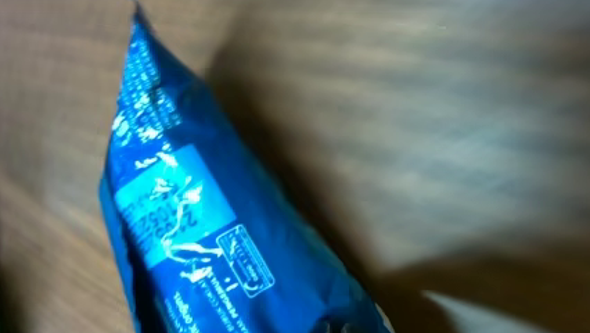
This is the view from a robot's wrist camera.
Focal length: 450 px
> Checking: how far is pixel 490,110 from my camera right now?
A) 9 cm B) 38 cm C) 5 cm D) 19 cm
A
> What depth does the camera see pixel 430,21 at?
A) 6 cm B) 10 cm
B
> distance pixel 490,110 and pixel 430,21
A) 5 cm B) 2 cm
B
> In terms of depth, which comes first from the camera: pixel 378,49 or pixel 108,249?
A) pixel 378,49 B) pixel 108,249
A
> Order pixel 587,120 and pixel 283,304 by distance to the camera: which is closest?
A) pixel 587,120 B) pixel 283,304
A
